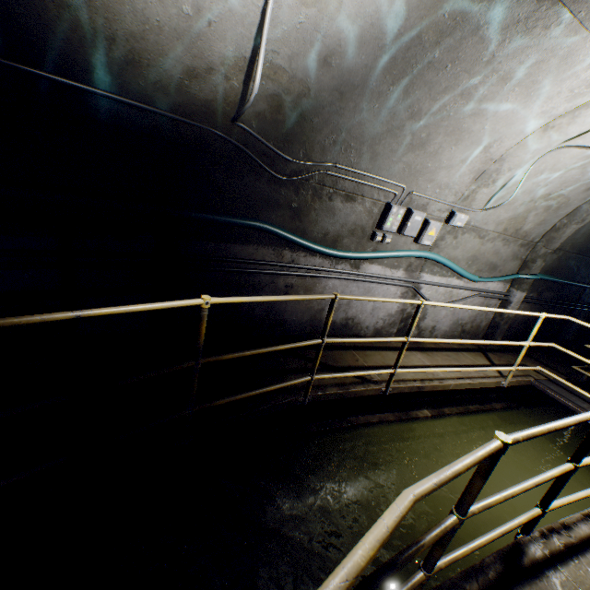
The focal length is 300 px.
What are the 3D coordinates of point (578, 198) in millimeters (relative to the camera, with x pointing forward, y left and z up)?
(5039, -4842, 1646)

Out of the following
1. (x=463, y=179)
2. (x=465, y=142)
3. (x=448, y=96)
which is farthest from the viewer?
(x=463, y=179)

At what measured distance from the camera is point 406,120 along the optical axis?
3.39 meters

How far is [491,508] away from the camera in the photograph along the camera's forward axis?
12.1ft

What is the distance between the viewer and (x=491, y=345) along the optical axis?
6418 mm

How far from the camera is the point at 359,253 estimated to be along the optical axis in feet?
14.4

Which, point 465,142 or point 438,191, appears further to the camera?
point 438,191

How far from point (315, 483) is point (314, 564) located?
2.64 feet

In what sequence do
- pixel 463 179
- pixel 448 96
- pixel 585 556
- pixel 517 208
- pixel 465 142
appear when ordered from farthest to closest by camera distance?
pixel 517 208 > pixel 463 179 > pixel 465 142 > pixel 448 96 > pixel 585 556

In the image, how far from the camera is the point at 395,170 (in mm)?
3947

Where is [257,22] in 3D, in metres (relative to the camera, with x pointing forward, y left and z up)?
(2.25, 0.29, 2.08)

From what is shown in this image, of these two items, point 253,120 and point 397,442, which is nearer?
point 253,120

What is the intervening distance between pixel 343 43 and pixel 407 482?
190 inches

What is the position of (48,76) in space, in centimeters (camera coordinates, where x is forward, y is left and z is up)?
(190, 159, 140)

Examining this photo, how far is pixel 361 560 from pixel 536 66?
13.6 feet

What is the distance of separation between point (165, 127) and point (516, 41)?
10.4ft

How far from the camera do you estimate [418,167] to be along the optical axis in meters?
3.99

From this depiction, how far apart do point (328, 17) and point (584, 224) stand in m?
6.37

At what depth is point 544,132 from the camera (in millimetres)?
3691

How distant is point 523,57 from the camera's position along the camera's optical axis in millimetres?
2746

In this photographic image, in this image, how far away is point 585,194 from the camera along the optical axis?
196 inches

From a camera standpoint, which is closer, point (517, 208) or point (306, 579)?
point (306, 579)

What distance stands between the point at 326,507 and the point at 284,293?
263cm
